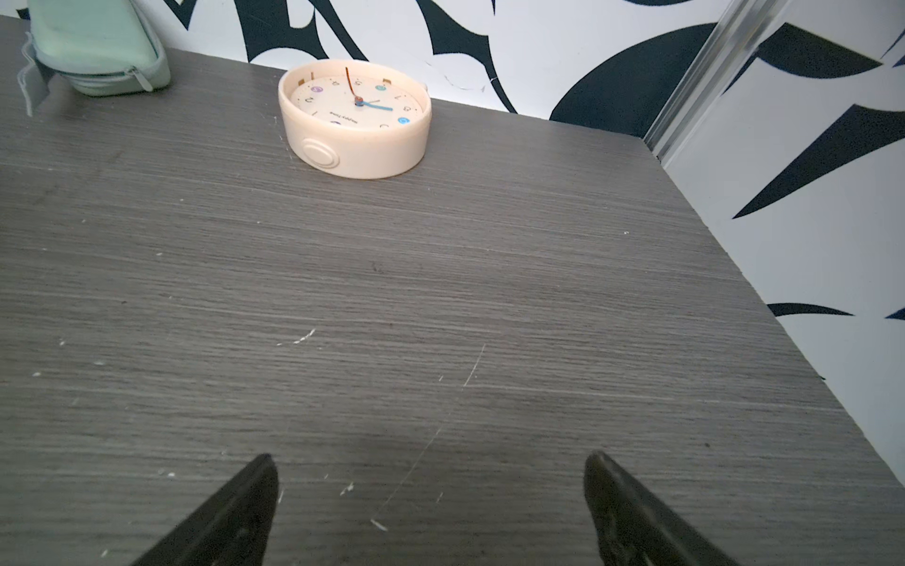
Q: Move the green case at x=92, y=42, not the camera: which way, horizontally, gets it centred in the image?
A: Right
Q: Is the beige clock too wide to fit in a gripper that opens to 8 cm?
A: Yes
Q: When the green case at x=92, y=42 is moved to the beige clock, does it go right or left in the photo?
A: Right
